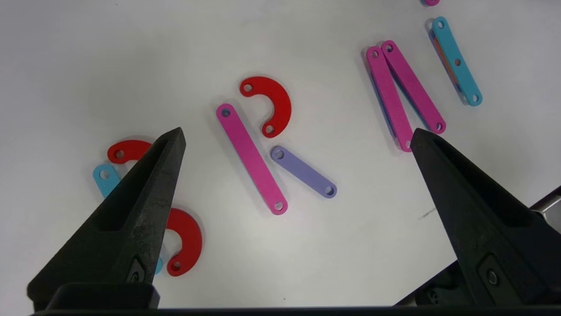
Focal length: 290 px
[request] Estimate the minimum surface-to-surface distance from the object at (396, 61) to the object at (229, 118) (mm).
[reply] 182
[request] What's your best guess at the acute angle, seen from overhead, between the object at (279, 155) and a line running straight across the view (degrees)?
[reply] 36
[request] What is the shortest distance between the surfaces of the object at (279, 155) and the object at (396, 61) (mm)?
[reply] 133
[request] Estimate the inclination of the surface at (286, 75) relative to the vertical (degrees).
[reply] 90
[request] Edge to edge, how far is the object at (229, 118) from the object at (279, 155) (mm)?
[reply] 12
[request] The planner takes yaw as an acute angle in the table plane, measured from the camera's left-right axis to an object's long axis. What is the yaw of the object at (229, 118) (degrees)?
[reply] 61
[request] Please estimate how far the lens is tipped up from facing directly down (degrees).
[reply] 11
